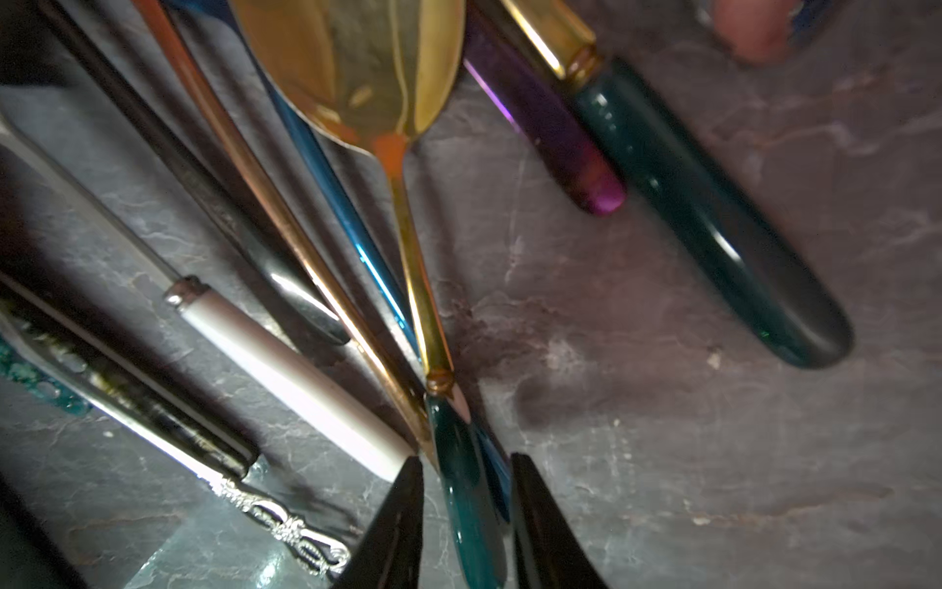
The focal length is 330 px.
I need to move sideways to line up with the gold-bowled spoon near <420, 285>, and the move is 1 centimetre left.
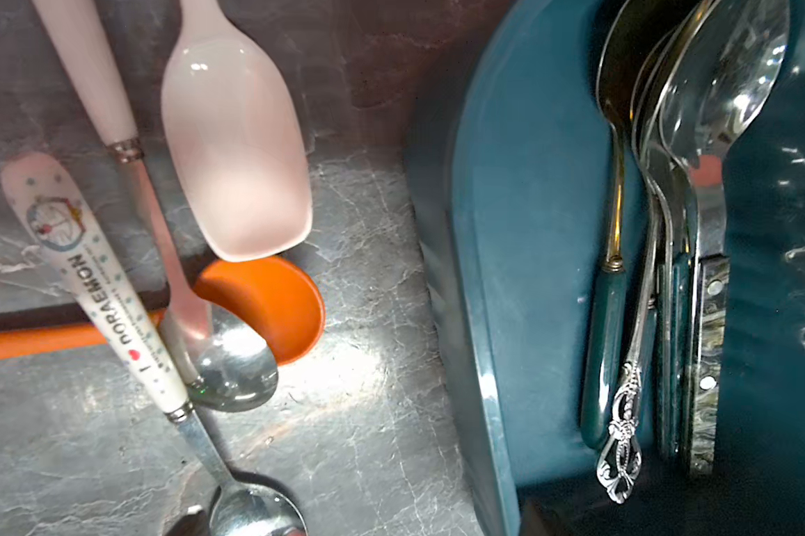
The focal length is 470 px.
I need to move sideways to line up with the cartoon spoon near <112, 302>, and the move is 7 centimetres left.
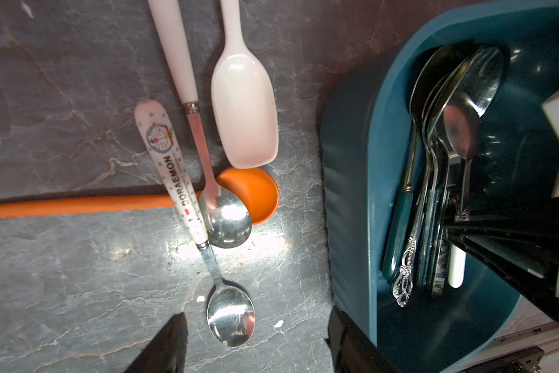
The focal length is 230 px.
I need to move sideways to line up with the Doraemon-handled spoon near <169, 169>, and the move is 5 centimetres left.
